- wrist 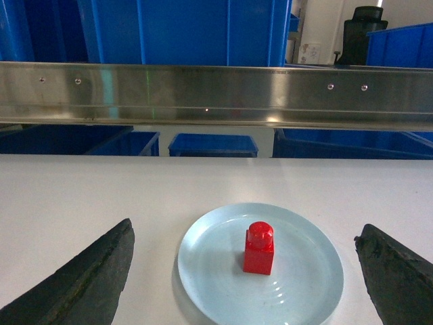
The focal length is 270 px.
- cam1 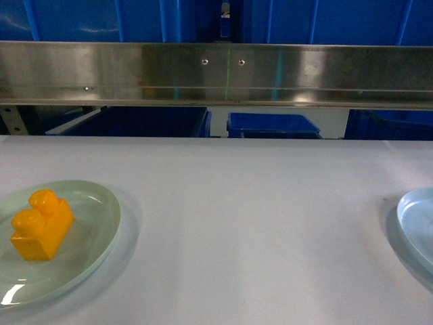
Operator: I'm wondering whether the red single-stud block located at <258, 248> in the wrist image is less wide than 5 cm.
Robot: yes
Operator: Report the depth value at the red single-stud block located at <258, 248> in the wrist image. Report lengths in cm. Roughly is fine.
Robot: 29 cm
